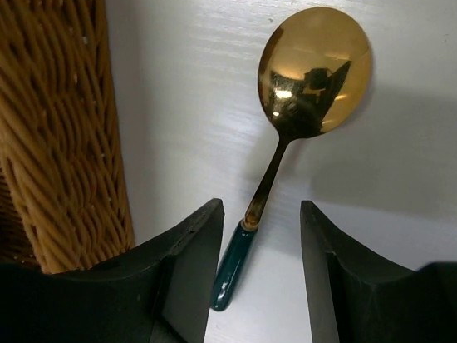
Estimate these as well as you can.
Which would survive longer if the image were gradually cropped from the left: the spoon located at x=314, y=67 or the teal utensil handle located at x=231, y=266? The spoon
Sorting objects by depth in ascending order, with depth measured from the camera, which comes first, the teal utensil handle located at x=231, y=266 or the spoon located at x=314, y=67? The spoon
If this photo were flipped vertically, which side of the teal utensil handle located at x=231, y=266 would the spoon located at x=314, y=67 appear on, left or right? Right
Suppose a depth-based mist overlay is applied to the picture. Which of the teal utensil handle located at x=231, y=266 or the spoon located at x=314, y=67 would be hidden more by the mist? The teal utensil handle
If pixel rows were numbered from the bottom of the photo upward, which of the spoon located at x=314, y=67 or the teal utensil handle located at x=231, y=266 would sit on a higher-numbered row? The spoon
